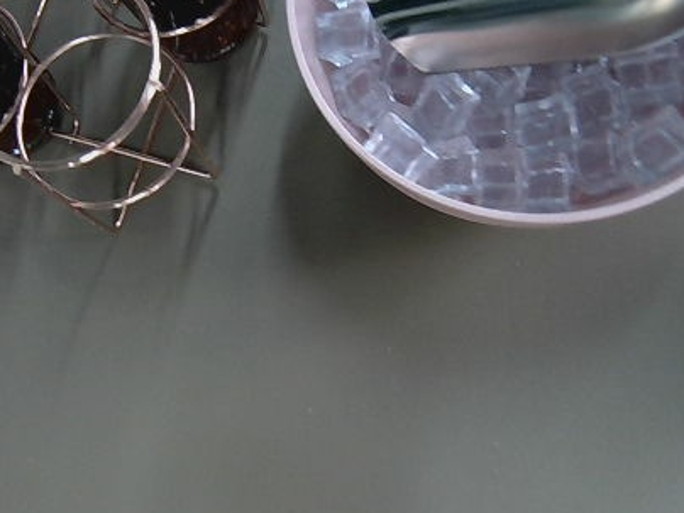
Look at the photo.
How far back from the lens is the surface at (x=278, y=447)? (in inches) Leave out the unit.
15.2
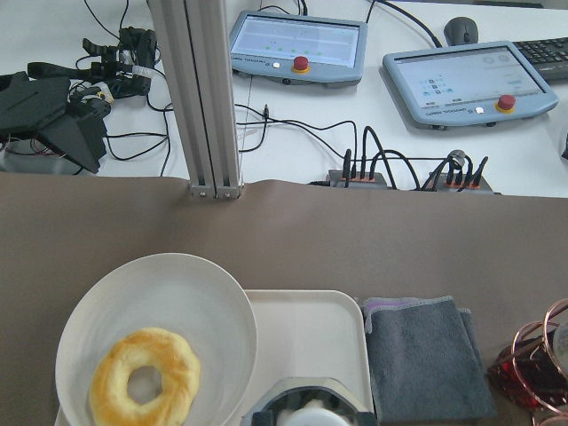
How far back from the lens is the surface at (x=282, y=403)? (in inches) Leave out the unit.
7.4
